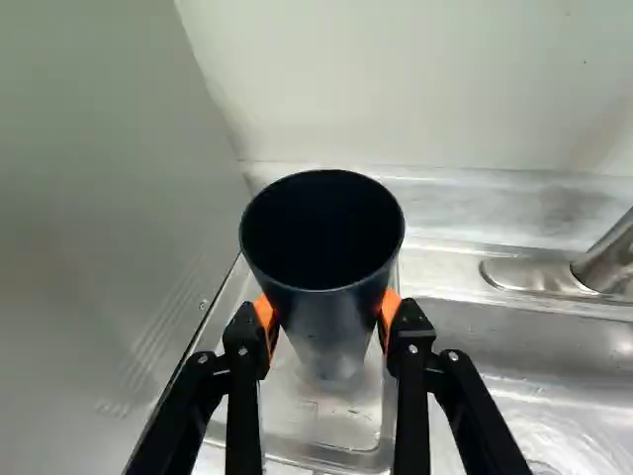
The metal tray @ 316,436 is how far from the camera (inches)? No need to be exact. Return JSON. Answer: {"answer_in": 9}
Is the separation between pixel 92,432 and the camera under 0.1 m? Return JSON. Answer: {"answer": false}
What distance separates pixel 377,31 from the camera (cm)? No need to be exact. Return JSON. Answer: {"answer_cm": 25}
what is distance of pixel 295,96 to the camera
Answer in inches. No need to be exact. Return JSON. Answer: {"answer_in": 12}
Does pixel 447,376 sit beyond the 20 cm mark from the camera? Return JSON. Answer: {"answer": false}
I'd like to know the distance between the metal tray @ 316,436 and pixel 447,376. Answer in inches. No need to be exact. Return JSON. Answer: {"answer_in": 7}
